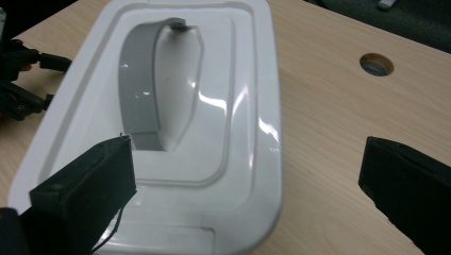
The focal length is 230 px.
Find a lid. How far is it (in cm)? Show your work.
Location: (234, 106)
Endpoints: (38, 127), (280, 127)
Size in the image = 280 - 38 = 242 px
True size ≈ 17.2 cm
Distance from the camera = focal length × true size / size in the image = 230 × 17.2 / 242 = 16.3 cm
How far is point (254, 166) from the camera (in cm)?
13.9
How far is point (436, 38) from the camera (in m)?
1.27
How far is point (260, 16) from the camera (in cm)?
21.1
